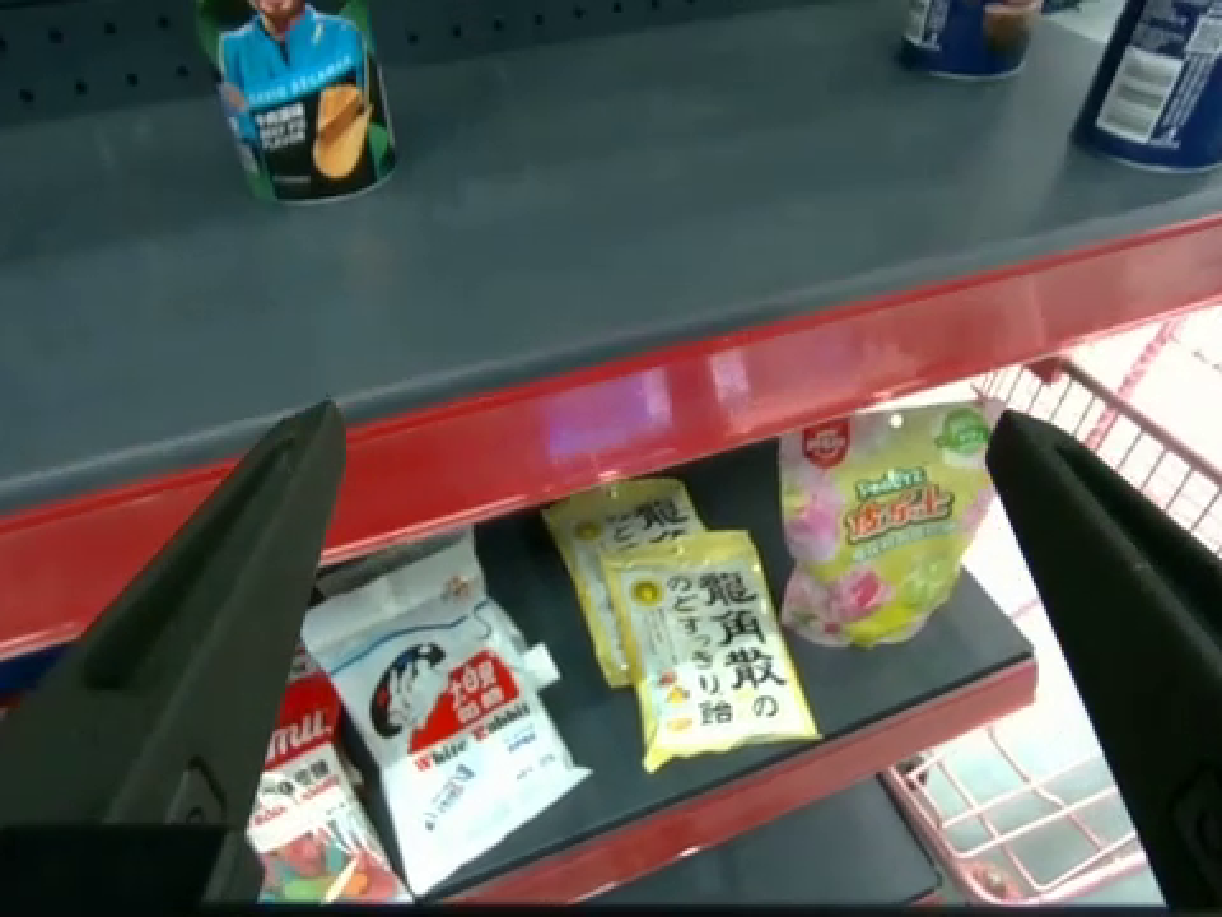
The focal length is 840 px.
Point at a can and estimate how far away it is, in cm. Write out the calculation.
Pixel: (286, 47)
Edge pixels: (225, 109), (379, 75)
Size in pixels = √((379 − 225)² + (109 − 75)²) = 158 px
Physical size ≈ 6.3 cm
Distance from the camera = focal length × physical size ÷ size in pixels = 840 × 6.3 ÷ 158 = 33.5 cm
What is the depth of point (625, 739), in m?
0.619
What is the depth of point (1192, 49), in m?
0.335
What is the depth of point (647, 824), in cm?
58.8
